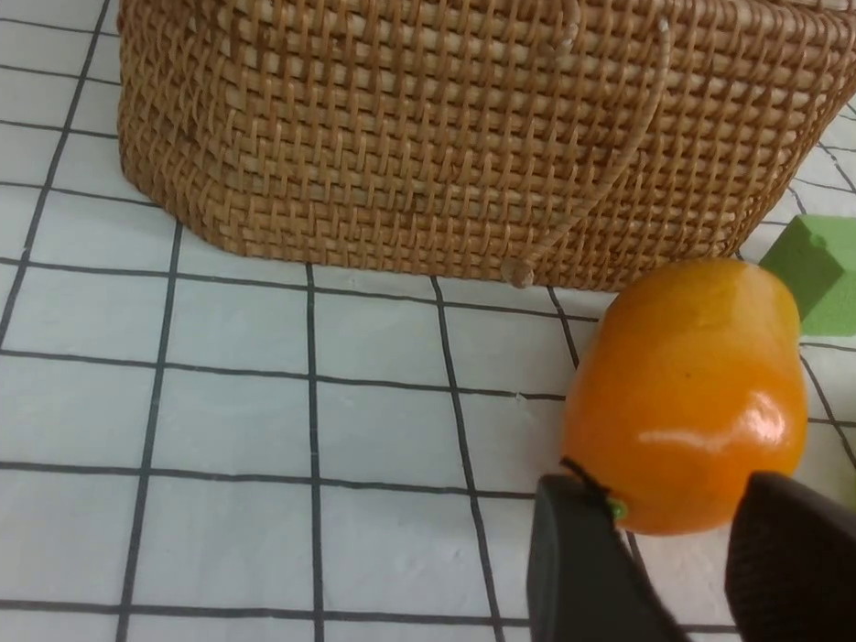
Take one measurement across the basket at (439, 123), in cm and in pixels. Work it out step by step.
Actual size ~ 25.5 cm
Opposite edges: (118, 137), (819, 137)
Size in the image = 819 - 118 = 701 px
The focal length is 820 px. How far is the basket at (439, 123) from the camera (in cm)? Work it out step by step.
Distance from the camera = focal length * actual size / size in the image = 820 * 25.5 / 701 = 29.8 cm
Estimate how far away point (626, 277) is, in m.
0.328
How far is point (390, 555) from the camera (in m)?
0.237
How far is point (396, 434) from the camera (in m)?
0.267
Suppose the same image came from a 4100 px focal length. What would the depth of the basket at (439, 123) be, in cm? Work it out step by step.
Distance from the camera = focal length * actual size / size in the image = 4100 * 25.5 / 701 = 149.1 cm
